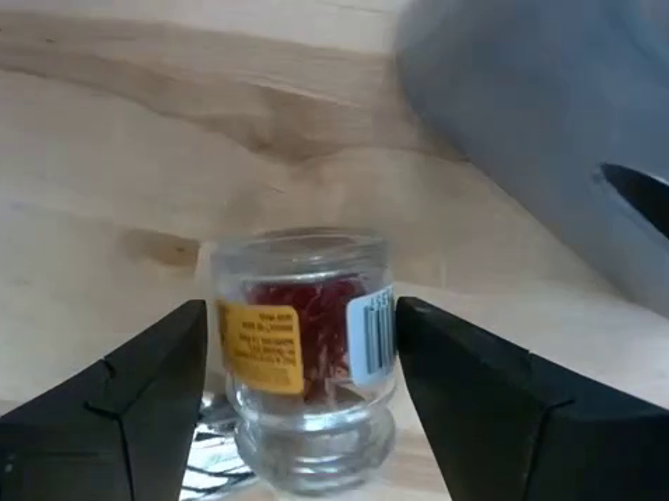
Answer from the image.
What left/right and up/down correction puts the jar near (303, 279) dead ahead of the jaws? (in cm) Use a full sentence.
To face the jar near (303, 279) head-on, the hand should translate 0.4 cm left and 1.8 cm up.
